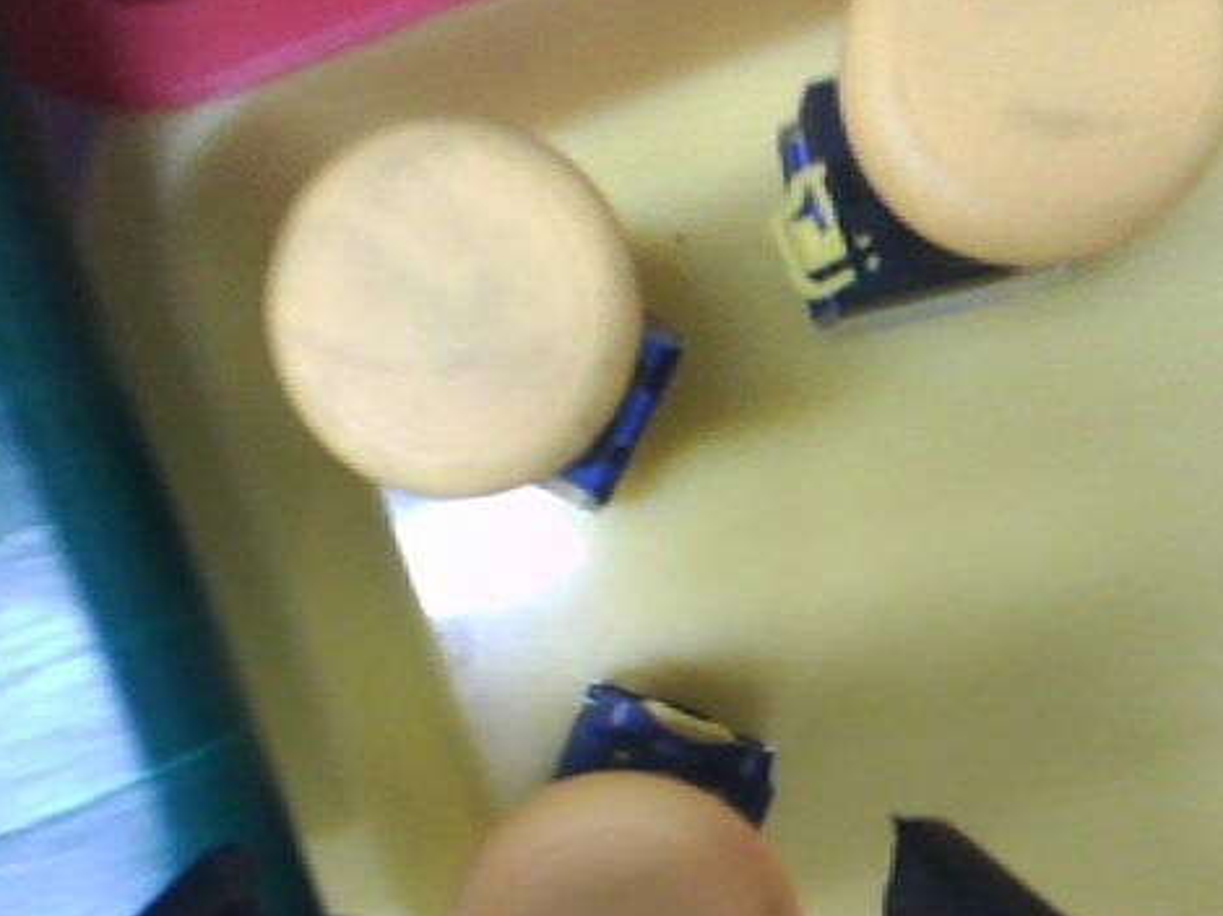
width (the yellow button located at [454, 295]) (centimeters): 4
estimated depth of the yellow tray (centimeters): 20
